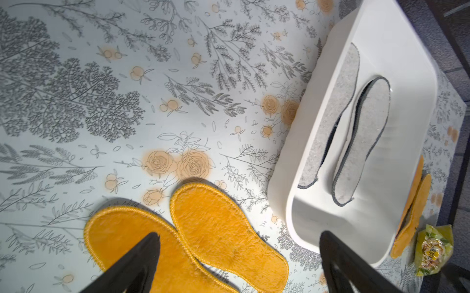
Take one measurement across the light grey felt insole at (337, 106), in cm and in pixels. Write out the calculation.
True size ≈ 25.0 cm
Edge pixels: (306, 188), (358, 52)
Size in pixels = √((358 − 306)² + (188 − 52)²) = 146 px
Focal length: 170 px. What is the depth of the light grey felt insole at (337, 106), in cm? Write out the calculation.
Depth = focal length × true size ÷ size in pixels = 170 × 25.0 ÷ 146 = 29.1 cm
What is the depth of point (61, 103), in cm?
16.1
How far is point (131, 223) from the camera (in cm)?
18.5
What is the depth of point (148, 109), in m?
0.190
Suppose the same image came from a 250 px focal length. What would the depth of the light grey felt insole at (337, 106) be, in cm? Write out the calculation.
Depth = focal length × true size ÷ size in pixels = 250 × 25.0 ÷ 146 = 42.8 cm
